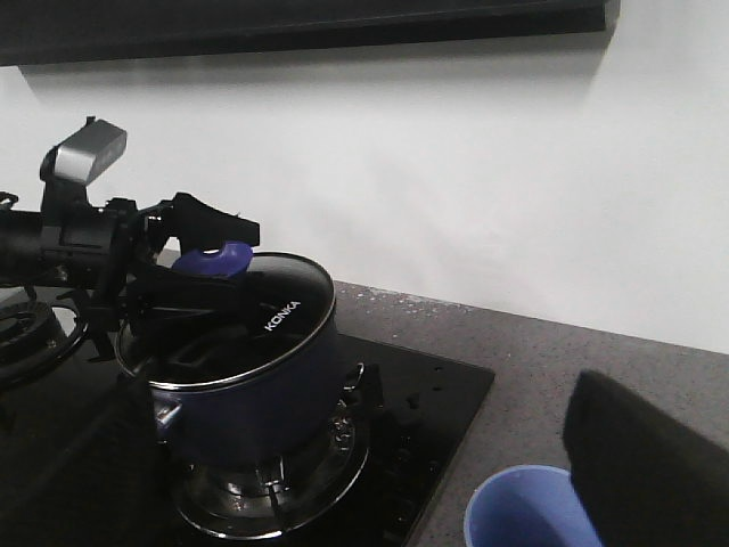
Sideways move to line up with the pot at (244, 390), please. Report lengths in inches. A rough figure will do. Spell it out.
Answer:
left three inches
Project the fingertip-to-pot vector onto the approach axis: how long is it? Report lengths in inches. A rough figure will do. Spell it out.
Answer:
nine inches
